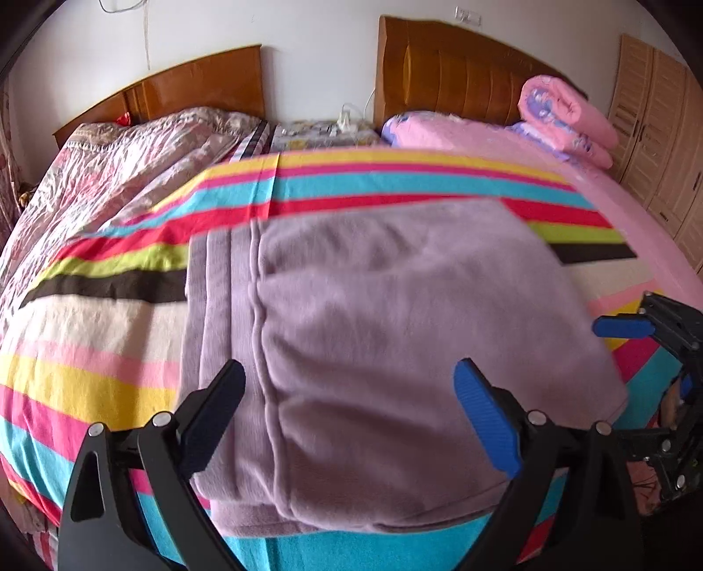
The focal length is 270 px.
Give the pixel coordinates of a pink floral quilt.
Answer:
(131, 162)

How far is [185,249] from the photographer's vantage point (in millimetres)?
261

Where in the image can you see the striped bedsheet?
(88,377)

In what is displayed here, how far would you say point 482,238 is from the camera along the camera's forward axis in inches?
8.05

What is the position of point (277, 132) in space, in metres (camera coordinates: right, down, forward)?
(-0.356, -0.754, 1.133)

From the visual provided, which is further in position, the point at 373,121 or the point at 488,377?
the point at 373,121

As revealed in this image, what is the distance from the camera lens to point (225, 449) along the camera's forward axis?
0.315 ft

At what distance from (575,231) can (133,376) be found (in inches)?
23.54

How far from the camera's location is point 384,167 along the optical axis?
1.292ft

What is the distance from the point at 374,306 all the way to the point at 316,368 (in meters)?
0.045

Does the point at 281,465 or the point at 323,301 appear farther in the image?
the point at 323,301

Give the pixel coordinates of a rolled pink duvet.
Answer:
[567,118]

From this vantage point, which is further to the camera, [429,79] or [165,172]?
[429,79]

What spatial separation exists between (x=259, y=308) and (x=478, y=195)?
1.173 feet

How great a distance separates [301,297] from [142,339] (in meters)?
0.167

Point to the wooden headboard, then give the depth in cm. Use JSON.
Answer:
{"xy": [447, 74], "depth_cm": 103.2}

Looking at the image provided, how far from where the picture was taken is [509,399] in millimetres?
76

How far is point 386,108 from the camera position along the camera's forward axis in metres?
1.183

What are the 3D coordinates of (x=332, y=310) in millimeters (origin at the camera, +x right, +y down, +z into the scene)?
(-9, 12, 142)

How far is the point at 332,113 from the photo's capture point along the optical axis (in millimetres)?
1288

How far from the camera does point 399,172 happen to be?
38.4 cm
